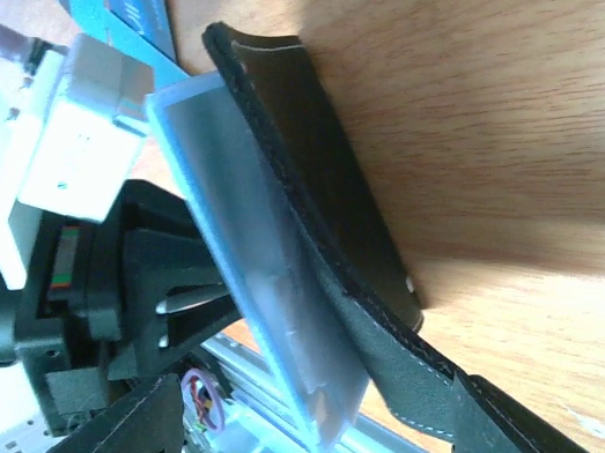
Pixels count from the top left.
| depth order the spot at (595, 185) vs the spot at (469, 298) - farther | The spot at (469, 298) |
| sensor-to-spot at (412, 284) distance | 6.5 inches |
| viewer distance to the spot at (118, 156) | 4.8 inches |
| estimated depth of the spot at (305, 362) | 4.5 inches |
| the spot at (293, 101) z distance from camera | 5.1 inches |
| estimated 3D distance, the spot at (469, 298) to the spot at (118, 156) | 4.5 inches |
